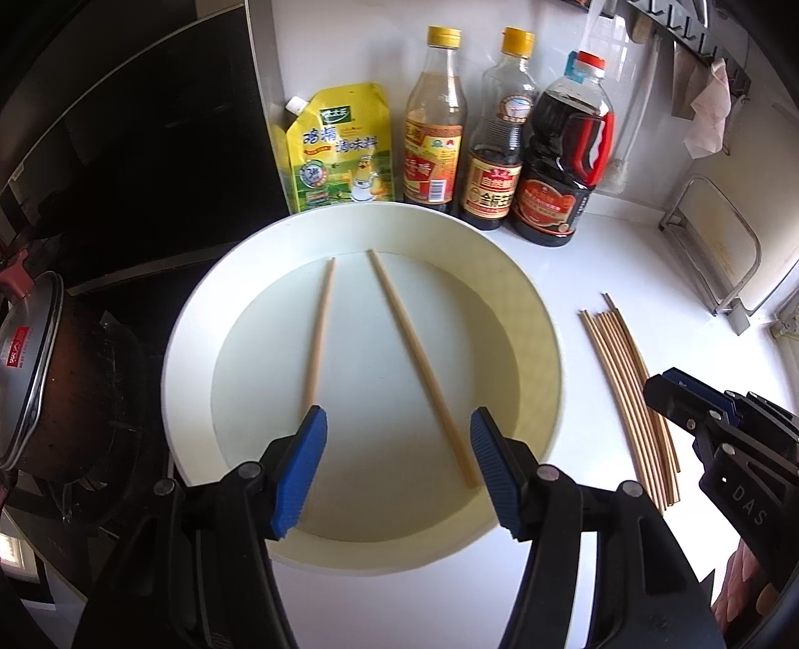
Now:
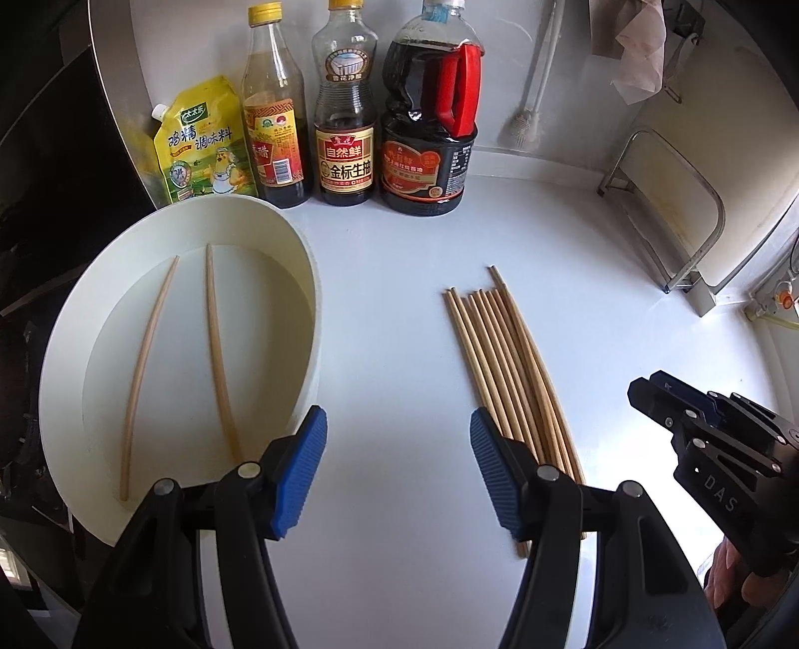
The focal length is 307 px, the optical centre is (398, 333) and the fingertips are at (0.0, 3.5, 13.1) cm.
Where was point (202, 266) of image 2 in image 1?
[371, 271]
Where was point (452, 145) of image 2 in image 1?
[583, 191]
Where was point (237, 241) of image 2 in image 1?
[406, 251]
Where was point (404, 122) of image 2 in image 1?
[548, 165]
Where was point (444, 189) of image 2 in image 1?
[570, 226]
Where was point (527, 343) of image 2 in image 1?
[640, 360]
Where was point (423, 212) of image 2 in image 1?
[547, 243]
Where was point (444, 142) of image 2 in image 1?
[578, 188]
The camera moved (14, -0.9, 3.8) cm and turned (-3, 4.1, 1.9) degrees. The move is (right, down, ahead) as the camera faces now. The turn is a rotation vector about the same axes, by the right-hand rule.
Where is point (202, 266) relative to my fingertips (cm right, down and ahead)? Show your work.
Match in image 1: (371, 271)
Lens distortion: too large to triangulate
Depth ≈ 24.8 cm
Right of the camera ≈ -19.0 cm
Down from the camera ≈ -6.5 cm
Offset = (right, down, depth) - fingertips = (-19.0, -6.5, 24.8) - (0.0, 3.5, 13.1) = (-19.0, -10.0, 11.7) cm
Between the fingers? no
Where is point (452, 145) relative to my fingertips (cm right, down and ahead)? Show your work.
Match in image 1: (583, 191)
Lens distortion: too large to triangulate
Depth ≈ 24.8 cm
Right of the camera ≈ 5.1 cm
Down from the camera ≈ -17.9 cm
Offset = (right, down, depth) - fingertips = (5.1, -17.9, 24.8) - (0.0, 3.5, 13.1) = (5.1, -21.4, 11.7) cm
Between the fingers? no
